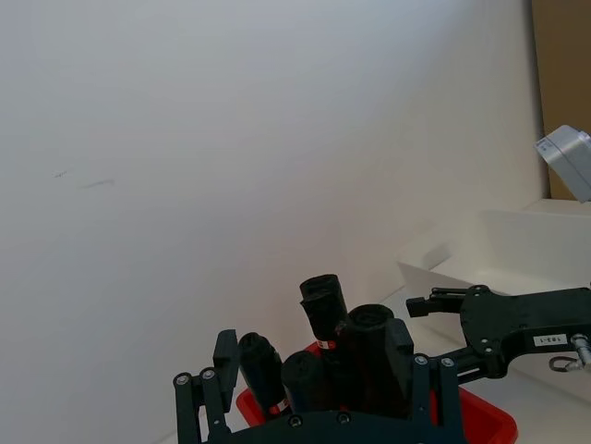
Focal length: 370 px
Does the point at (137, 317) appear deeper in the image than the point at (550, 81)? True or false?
false
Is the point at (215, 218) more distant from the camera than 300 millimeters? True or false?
true
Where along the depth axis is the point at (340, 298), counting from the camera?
426 millimeters
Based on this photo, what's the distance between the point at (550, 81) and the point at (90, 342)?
945 millimeters
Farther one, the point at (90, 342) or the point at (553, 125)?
the point at (553, 125)
